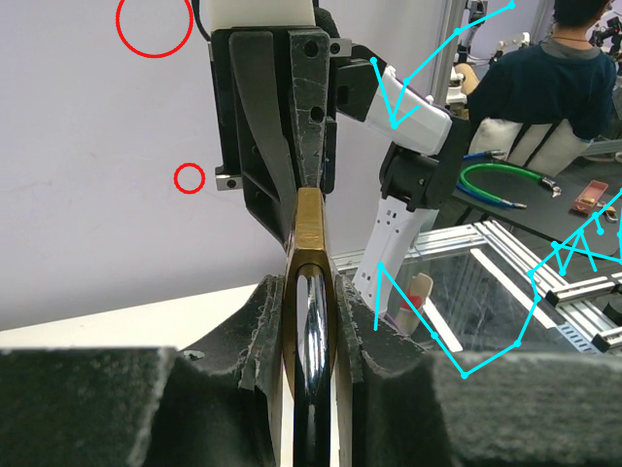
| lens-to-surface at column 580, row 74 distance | 147.1 centimeters |
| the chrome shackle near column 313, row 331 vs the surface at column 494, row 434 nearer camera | The surface at column 494, row 434 |
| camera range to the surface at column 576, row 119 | 157.6 centimeters |
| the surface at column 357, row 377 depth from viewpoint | 6.4 centimeters |
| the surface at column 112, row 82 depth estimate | 61.0 centimeters |
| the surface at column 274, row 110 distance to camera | 19.7 centimeters |
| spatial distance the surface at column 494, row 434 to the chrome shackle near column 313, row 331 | 7.0 centimeters |
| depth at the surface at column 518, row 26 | 245.7 centimeters |
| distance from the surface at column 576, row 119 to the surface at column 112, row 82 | 174.5 centimeters |
